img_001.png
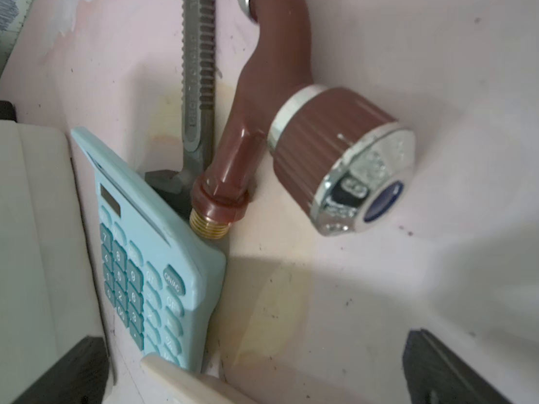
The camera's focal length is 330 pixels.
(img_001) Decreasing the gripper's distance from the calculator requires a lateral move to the left.
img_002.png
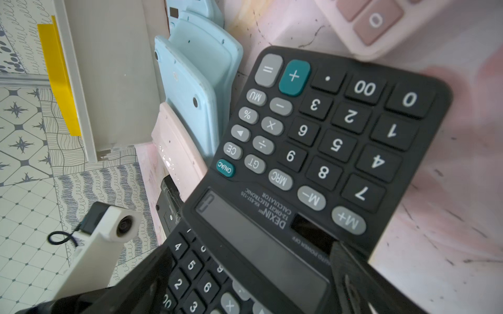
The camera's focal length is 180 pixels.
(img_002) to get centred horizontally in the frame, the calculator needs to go left.
